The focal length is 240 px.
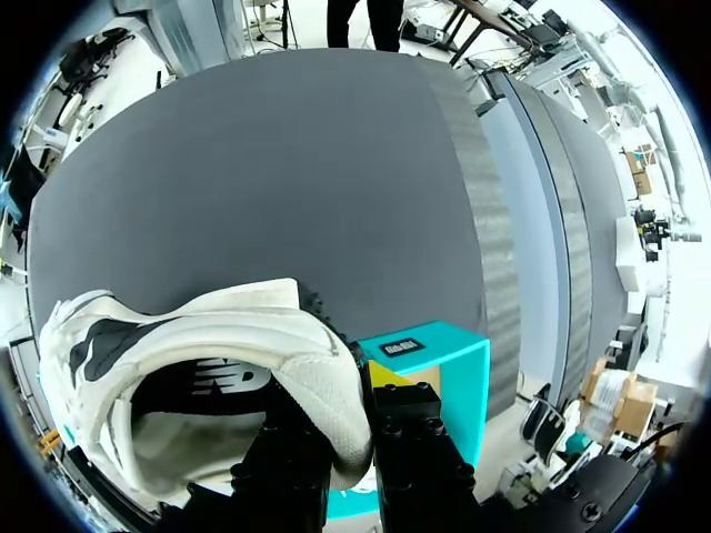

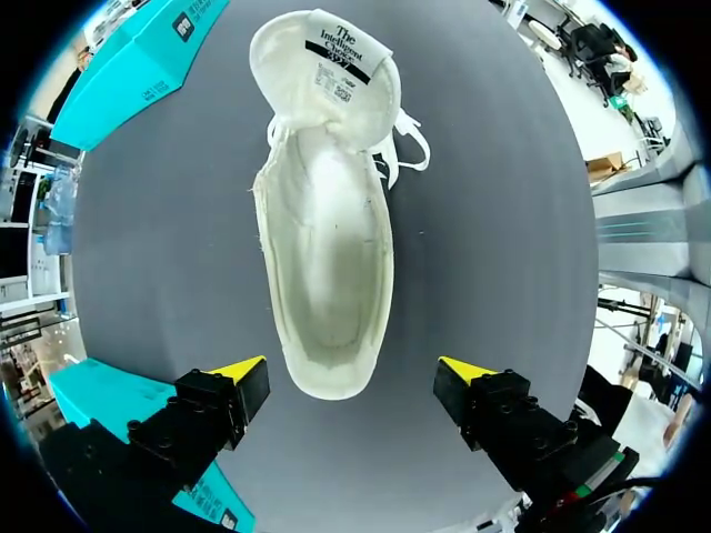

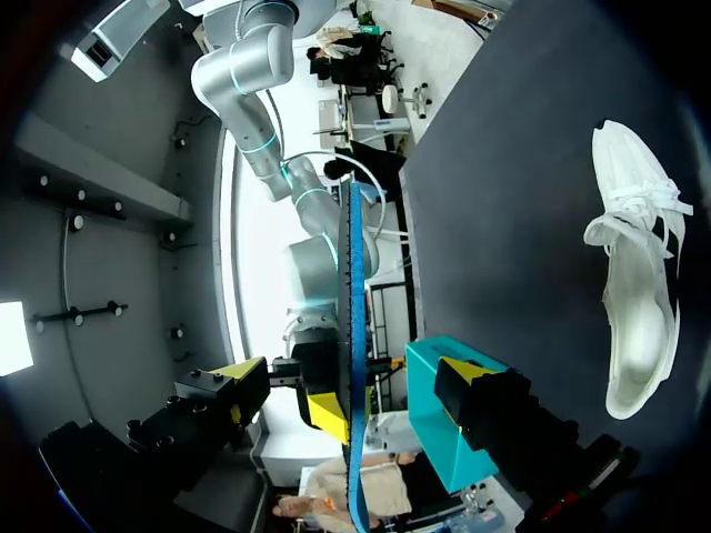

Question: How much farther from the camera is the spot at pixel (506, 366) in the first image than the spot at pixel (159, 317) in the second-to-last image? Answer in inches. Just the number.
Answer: 9.4

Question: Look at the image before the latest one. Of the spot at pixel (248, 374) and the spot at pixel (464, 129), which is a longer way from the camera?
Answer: spot at pixel (464, 129)

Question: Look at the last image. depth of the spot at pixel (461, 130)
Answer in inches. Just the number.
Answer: 17.5

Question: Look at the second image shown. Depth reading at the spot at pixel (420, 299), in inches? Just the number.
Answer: 8.8

